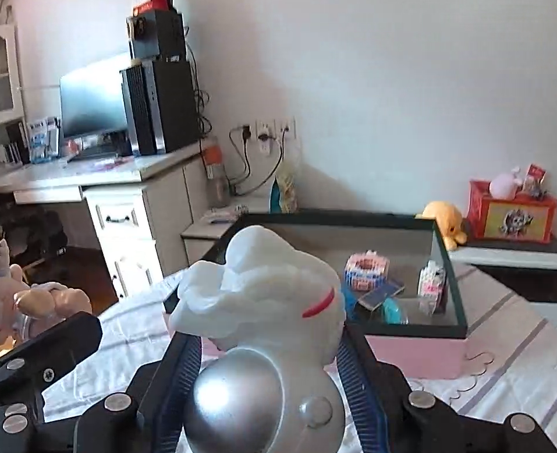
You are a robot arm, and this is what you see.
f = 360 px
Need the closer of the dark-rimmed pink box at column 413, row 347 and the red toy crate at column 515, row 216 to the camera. The dark-rimmed pink box
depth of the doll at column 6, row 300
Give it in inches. 4.9 in
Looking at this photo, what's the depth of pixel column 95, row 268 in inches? 79.4 in
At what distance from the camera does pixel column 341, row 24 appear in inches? 48.6 in
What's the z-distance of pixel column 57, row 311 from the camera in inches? 5.0 in
